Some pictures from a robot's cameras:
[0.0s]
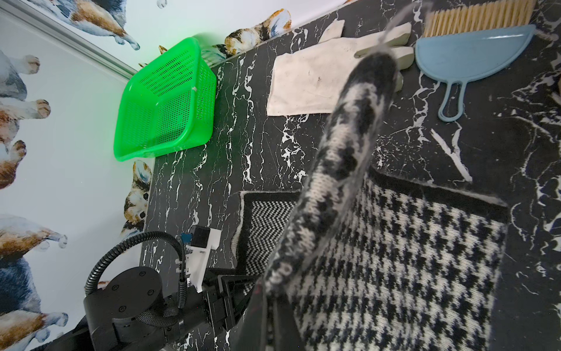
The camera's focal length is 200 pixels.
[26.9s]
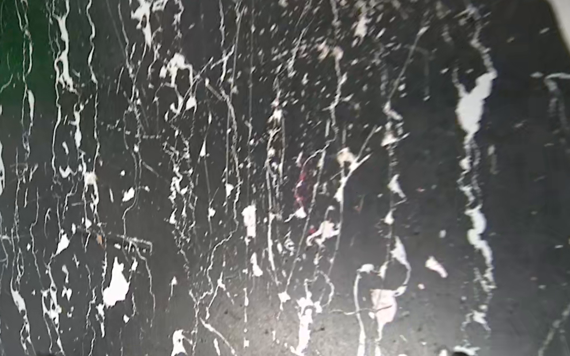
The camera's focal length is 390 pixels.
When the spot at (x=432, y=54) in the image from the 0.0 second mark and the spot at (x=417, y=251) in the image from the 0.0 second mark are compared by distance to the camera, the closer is the spot at (x=417, y=251) in the image from the 0.0 second mark.
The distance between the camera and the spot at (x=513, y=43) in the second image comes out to 0.19 m.
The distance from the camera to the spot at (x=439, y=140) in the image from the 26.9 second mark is 0.20 m.
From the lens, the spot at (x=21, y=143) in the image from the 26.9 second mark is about 0.36 m away.
